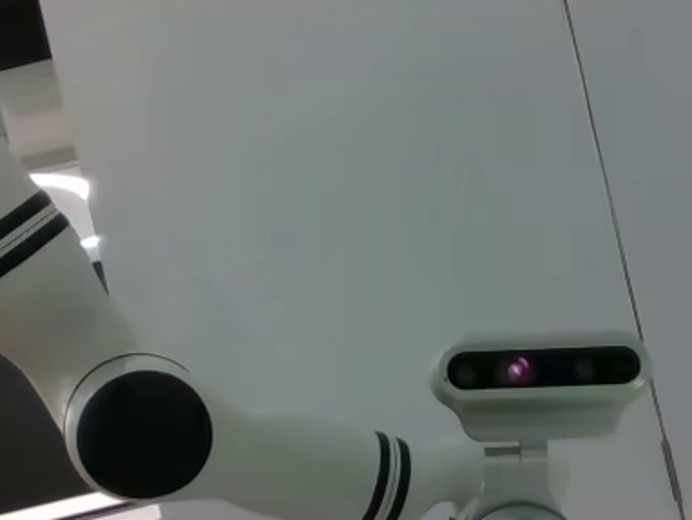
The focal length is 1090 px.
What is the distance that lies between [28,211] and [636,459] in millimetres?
490

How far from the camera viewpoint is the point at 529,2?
0.798 m

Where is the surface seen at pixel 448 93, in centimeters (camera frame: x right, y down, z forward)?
(7.5, -12.1, 80.2)

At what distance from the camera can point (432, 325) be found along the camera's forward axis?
795 mm

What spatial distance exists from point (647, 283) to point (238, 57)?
1.119 ft

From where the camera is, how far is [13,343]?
0.480 m

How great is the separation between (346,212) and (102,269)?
0.190 m

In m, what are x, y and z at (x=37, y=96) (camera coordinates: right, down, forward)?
(-1.284, -0.677, 4.740)

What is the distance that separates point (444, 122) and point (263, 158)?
135mm

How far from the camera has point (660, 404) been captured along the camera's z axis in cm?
77.7

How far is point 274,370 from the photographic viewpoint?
31.79 inches

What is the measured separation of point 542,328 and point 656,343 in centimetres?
8.3

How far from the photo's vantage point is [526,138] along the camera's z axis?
79.4 cm

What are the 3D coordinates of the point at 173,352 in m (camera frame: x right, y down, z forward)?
(-0.127, 0.068, 0.816)

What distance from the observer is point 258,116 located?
81.7cm

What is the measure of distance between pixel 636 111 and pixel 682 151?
0.142ft

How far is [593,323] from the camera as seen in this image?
0.783 m

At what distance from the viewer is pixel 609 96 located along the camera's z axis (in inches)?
31.08
